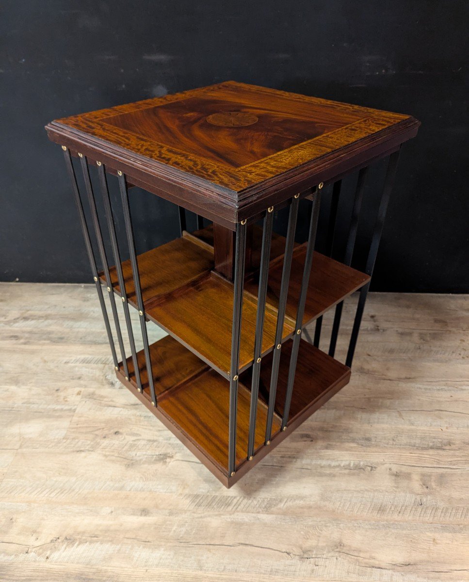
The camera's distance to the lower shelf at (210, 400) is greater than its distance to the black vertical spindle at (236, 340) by 0.38m.
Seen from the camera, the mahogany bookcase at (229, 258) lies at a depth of 1.37m.
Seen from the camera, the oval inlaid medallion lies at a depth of 1.27m.
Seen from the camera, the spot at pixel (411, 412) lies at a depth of 1.63m.
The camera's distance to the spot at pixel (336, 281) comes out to 1.43m.
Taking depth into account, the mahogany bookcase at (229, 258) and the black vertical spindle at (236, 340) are 0.29m apart.
